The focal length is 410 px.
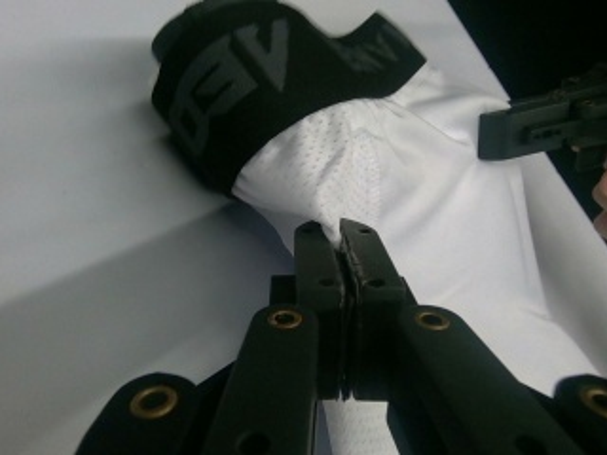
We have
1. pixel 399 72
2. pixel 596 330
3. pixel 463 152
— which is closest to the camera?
pixel 399 72

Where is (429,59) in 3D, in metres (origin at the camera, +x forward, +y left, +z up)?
(0.307, -0.094, 0.125)

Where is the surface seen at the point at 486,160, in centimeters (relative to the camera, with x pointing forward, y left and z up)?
(22.1, -9.8, 3.6)

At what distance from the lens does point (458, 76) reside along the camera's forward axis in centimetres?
32.9

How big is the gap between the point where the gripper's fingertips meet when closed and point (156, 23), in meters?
0.112

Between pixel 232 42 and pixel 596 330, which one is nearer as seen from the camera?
pixel 232 42

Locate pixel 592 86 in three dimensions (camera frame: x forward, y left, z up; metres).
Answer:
(0.217, -0.151, 0.074)

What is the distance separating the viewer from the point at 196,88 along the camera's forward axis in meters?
0.113

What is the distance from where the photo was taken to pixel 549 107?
20.8cm

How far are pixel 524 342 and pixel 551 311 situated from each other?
5.0 centimetres

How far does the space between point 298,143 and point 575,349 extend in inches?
9.85

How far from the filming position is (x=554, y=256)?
0.998 feet

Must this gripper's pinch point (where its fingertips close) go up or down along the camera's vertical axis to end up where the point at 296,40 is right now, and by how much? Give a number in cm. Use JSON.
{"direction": "up", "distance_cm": 6.2}

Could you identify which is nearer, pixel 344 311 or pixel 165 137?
pixel 344 311

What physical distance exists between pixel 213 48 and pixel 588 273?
35.4 centimetres

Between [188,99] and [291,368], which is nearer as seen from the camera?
[291,368]

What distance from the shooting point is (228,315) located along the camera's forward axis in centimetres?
12.1

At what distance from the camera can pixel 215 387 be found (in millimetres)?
62

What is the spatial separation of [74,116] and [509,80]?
0.485 m

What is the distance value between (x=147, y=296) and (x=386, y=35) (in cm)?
16.7

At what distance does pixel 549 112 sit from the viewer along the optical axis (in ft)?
0.684

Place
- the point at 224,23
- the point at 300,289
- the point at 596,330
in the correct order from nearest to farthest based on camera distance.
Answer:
the point at 300,289 < the point at 224,23 < the point at 596,330

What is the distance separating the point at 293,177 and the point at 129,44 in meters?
0.080

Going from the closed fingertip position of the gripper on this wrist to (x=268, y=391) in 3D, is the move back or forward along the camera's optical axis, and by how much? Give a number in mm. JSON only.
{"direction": "back", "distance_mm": 57}

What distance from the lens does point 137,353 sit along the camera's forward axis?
0.333 ft

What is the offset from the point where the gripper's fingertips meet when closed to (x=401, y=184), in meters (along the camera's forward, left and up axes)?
(0.066, -0.035, 0.026)

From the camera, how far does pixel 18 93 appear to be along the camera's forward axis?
11.0 cm
